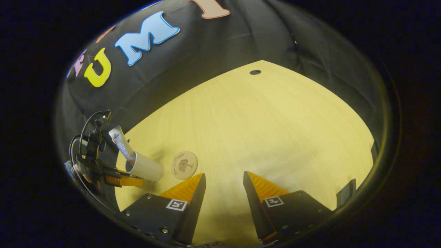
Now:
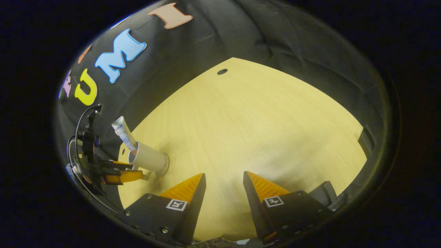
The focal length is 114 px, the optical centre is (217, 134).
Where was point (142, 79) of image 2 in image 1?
[165, 65]
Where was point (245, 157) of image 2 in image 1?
[293, 159]
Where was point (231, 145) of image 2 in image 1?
[278, 146]
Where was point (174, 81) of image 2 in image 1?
[201, 73]
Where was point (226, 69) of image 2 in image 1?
[260, 71]
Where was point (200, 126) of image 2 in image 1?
[238, 123]
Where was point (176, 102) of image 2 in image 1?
[203, 94]
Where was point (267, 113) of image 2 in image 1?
[310, 120]
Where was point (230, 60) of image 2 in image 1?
[261, 62]
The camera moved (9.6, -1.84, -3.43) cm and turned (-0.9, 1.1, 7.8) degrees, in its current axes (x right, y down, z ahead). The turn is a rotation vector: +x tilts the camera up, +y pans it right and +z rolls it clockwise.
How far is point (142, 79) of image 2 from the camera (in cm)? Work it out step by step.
Match in image 1: (165, 65)
Lens distortion: too large to triangulate
Estimated depth ≈ 46.7 cm
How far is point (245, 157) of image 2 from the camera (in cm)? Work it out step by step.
Match in image 1: (293, 159)
Lens distortion: too large to triangulate
Estimated depth ≈ 21.9 cm
